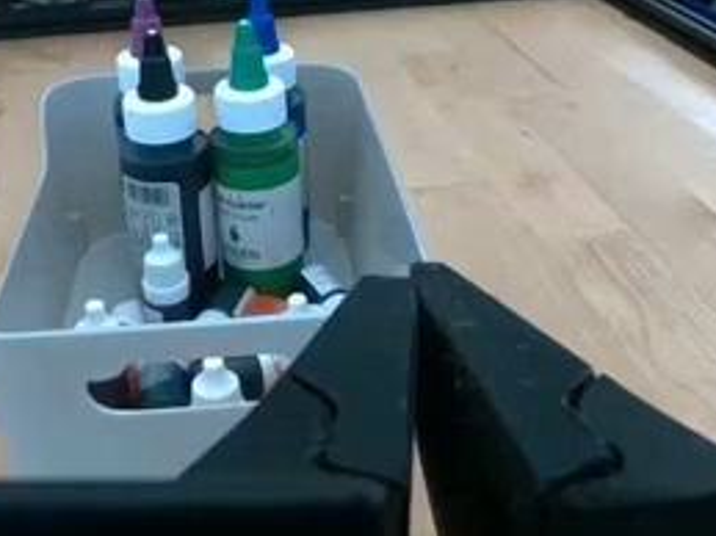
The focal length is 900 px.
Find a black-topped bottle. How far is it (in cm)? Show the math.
Location: (167, 153)
Endpoints: (123, 167), (211, 162)
Size in pixels = sqrt((211 - 123)^2 + (167 - 162)^2) = 88 px
True size: about 3.3 cm
Depth = focal length * true size / size in pixels = 900 * 3.3 / 88 = 33.8 cm
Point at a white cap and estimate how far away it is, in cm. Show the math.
Location: (167, 274)
Endpoints: (165, 233), (165, 305)
Size in pixels = 305 - 233 = 72 px
True size: about 2.7 cm
Depth = focal length * true size / size in pixels = 900 * 2.7 / 72 = 33.8 cm
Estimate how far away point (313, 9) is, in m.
0.746
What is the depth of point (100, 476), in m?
0.267
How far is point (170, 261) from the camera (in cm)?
34.2
